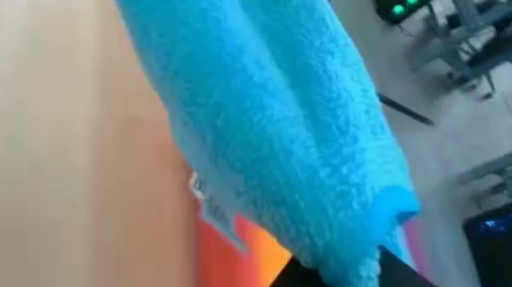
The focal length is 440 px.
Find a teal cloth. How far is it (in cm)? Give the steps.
Pixel: (249, 56)
Opposite edges: (186, 155), (368, 75)
Apparent size = √((368 - 186)² + (155 - 75)²) = 199 px
Physical size ≈ 4.4 cm
Depth = focal length · physical size / apparent size = 440 · 4.4 / 199 = 9.7 cm
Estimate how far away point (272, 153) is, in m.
0.085
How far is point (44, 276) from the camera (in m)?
0.220
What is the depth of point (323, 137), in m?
0.087
